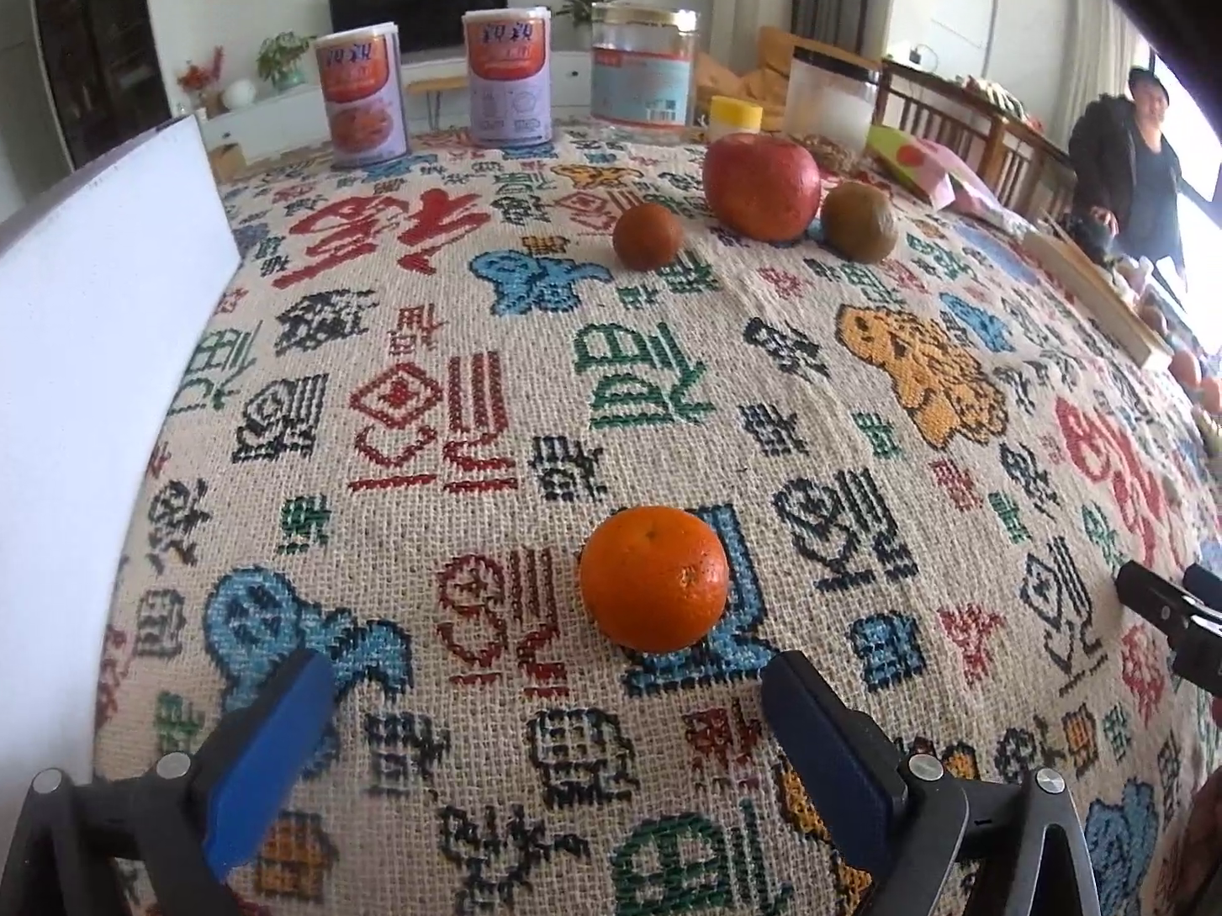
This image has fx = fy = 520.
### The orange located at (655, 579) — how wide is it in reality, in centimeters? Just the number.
3.2

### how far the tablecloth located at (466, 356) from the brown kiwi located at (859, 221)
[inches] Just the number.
8.9

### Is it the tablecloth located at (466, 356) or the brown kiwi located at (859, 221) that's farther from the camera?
brown kiwi

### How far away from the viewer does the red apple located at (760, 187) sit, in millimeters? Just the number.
204

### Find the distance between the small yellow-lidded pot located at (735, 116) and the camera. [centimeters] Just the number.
32.2

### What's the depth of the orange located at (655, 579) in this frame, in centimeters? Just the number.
10.0

